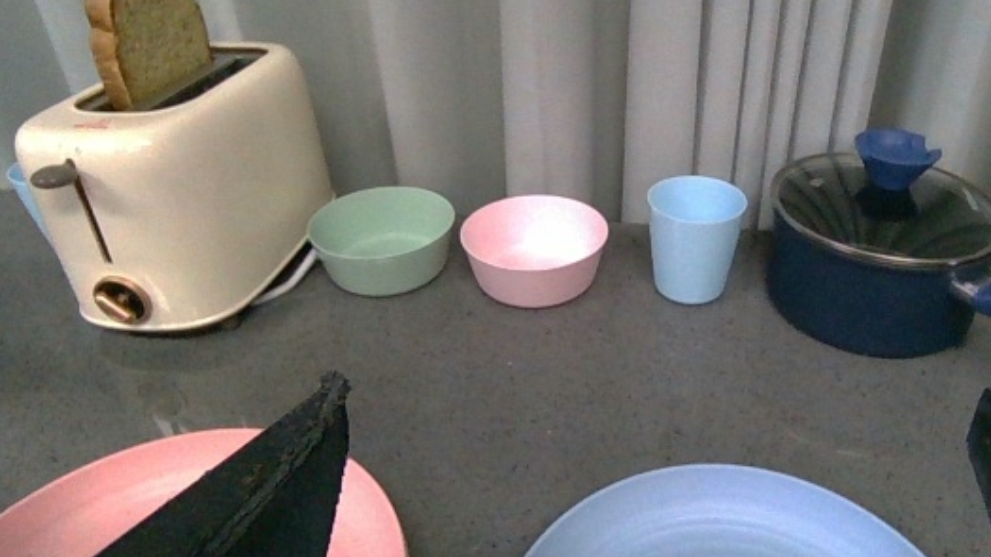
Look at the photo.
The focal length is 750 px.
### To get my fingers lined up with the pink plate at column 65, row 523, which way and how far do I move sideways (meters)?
0.277 left

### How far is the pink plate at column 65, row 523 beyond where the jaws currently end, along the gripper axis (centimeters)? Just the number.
18.0

